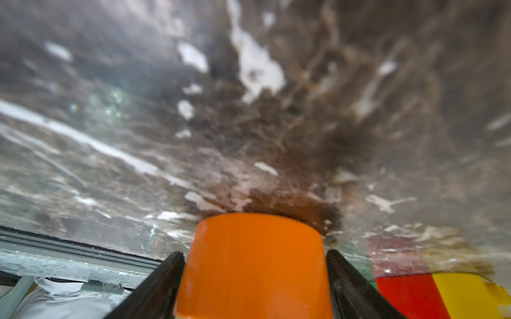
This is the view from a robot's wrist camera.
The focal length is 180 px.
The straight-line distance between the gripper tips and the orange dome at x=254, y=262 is 0.039m.
